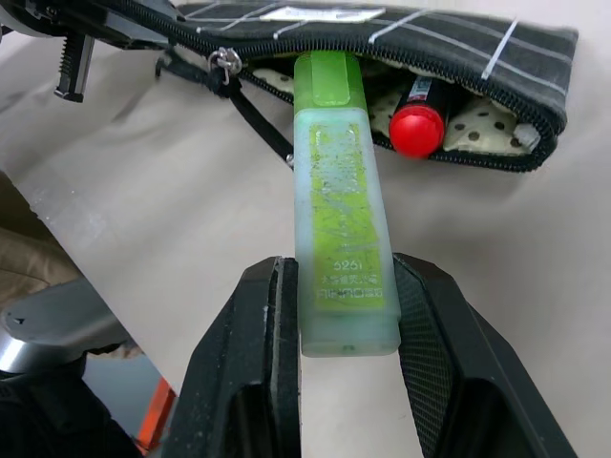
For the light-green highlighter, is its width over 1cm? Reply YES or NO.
YES
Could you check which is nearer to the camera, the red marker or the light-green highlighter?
the light-green highlighter
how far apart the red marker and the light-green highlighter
4.4cm
